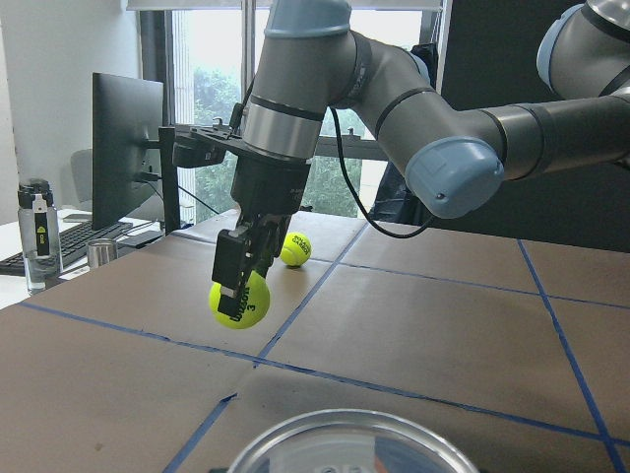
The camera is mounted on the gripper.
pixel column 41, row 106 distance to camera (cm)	212.2
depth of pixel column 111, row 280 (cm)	80.2
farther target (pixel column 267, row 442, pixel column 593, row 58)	pixel column 593, row 58
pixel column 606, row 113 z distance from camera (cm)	45.3
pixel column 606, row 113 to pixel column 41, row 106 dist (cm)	233.8
